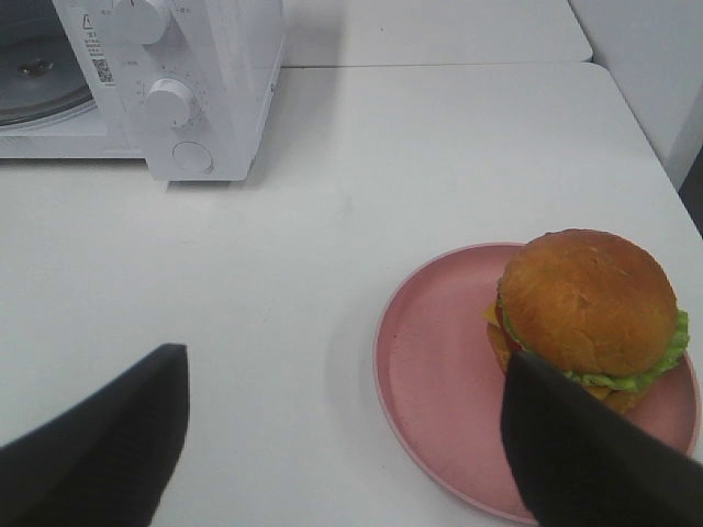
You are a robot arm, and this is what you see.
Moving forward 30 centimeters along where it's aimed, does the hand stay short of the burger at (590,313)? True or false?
False.
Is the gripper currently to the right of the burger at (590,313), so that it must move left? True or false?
False.
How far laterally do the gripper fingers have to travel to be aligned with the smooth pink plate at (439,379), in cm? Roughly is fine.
Roughly 7 centimeters right for the smooth pink plate at (439,379).
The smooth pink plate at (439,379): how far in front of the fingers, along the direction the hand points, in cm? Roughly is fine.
Around 22 centimeters to go.
